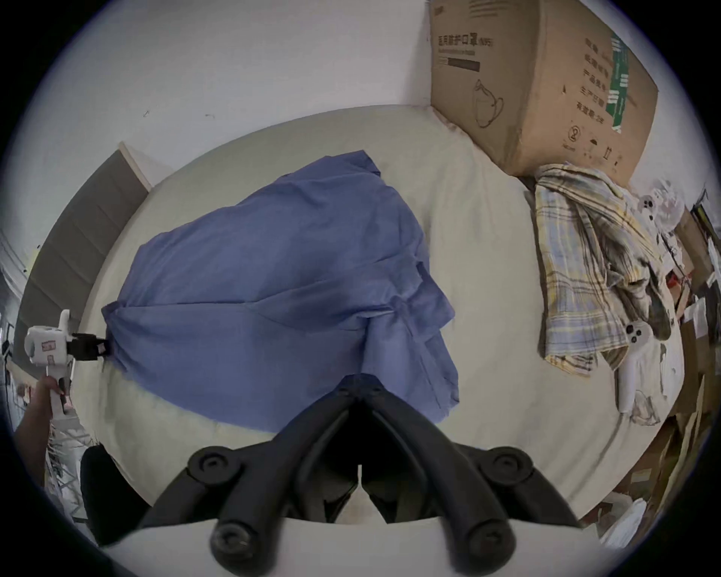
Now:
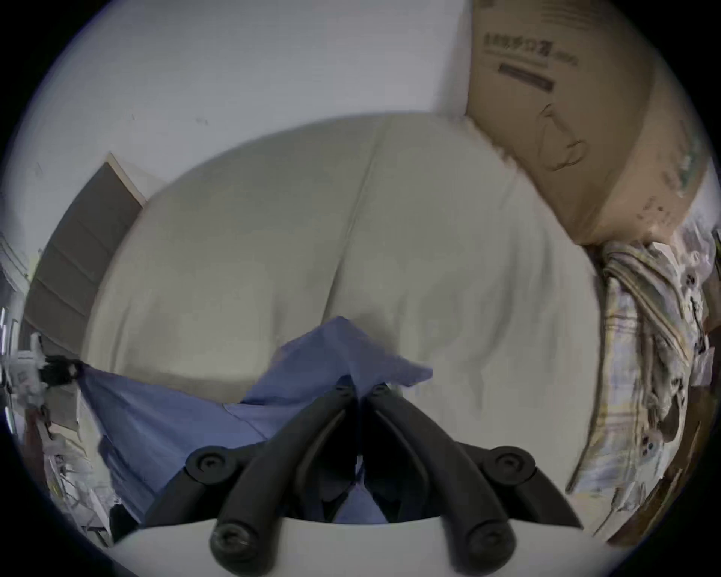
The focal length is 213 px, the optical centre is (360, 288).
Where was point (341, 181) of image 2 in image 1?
[321, 148]
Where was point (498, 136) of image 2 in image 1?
[450, 114]
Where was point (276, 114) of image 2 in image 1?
[272, 111]
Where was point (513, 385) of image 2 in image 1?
[443, 240]
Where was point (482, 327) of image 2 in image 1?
[413, 207]
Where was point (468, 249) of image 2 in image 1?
[406, 172]
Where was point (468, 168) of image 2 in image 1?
[418, 134]
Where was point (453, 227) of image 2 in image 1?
[396, 163]
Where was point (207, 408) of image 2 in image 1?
[206, 280]
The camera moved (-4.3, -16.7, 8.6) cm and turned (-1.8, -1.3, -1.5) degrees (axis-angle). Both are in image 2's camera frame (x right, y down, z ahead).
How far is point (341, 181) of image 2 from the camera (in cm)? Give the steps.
In image 1: (321, 148)
Lens distortion: too large to triangulate
Estimated depth ≈ 34.2 cm
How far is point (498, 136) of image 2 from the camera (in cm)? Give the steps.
In image 1: (450, 114)
Lens distortion: too large to triangulate
Estimated depth ≈ 37.8 cm
